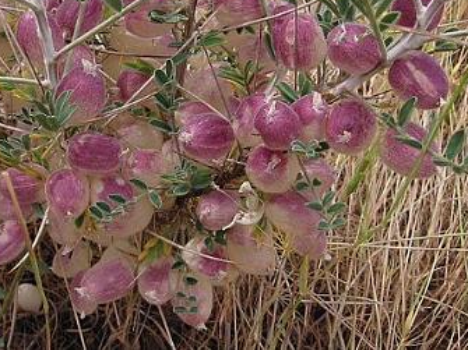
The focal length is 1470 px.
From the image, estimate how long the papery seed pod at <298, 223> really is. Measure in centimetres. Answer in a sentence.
The actual length of the papery seed pod at <298, 223> is close to 2.9 centimetres.
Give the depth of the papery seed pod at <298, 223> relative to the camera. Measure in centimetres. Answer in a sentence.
The z-distance from the camera to the papery seed pod at <298, 223> is 54.8 centimetres.
